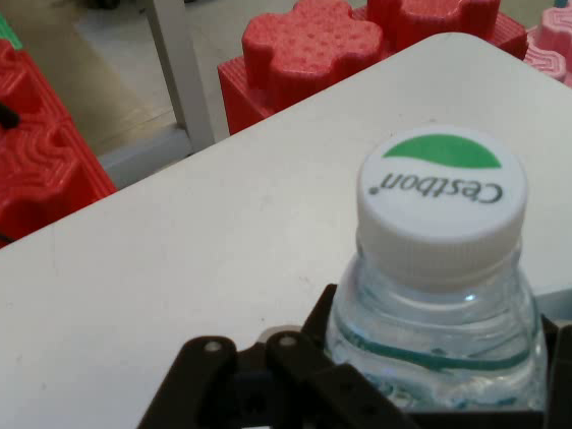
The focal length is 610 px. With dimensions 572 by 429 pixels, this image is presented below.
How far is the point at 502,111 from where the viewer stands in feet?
1.391

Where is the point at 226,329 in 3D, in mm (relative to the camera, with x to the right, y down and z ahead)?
(-31, 61, 329)

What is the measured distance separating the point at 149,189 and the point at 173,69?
685 mm

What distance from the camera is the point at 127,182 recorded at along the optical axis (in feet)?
3.845

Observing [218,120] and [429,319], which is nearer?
[429,319]

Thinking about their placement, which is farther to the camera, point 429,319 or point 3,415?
point 3,415

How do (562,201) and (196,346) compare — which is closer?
(196,346)

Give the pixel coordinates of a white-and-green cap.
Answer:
[440, 264]

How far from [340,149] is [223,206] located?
89mm

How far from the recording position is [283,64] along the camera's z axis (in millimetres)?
562

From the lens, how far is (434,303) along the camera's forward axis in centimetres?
13.6

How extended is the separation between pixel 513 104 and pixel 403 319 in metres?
0.332

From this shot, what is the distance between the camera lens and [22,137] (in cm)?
53.5

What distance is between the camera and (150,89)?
1434 millimetres

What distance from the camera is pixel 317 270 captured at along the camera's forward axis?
13.75 inches

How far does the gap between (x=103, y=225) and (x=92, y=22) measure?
4.688 feet

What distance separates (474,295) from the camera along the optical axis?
0.441 feet

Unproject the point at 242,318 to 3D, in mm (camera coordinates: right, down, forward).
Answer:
(-23, 56, 333)
